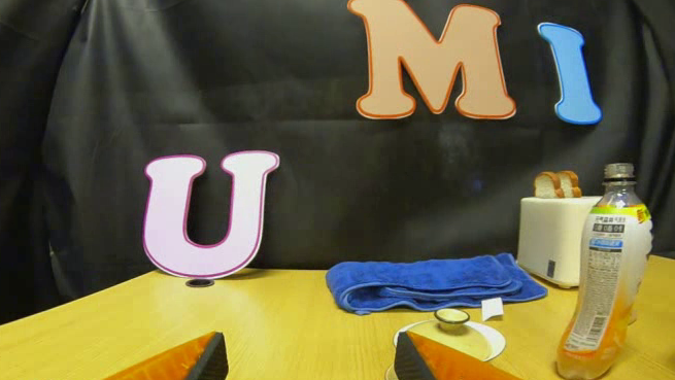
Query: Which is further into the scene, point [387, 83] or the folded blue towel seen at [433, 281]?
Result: point [387, 83]
